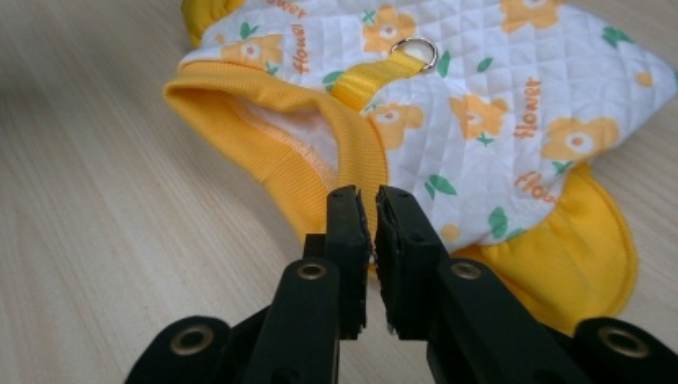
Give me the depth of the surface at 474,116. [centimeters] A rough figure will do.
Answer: 16 centimeters
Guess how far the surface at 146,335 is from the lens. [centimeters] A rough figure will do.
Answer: 15 centimeters
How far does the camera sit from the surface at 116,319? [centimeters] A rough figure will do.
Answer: 16 centimeters
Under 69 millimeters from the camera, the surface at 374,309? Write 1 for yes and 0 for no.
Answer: 0
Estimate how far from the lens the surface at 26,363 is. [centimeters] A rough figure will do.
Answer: 15 centimeters
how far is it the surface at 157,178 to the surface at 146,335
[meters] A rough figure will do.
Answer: 0.08 meters
